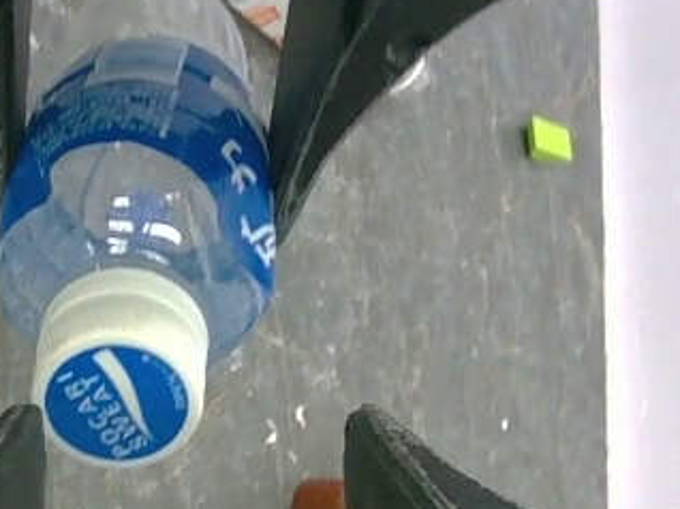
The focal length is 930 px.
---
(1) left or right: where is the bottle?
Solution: left
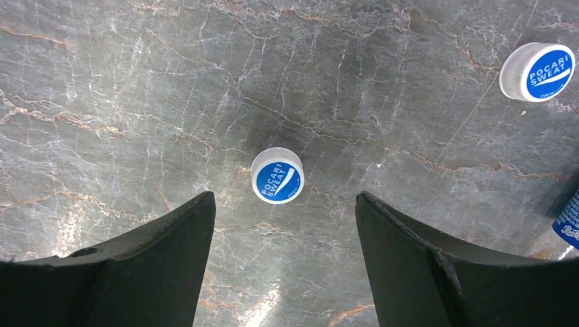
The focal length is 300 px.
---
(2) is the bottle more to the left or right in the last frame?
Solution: right
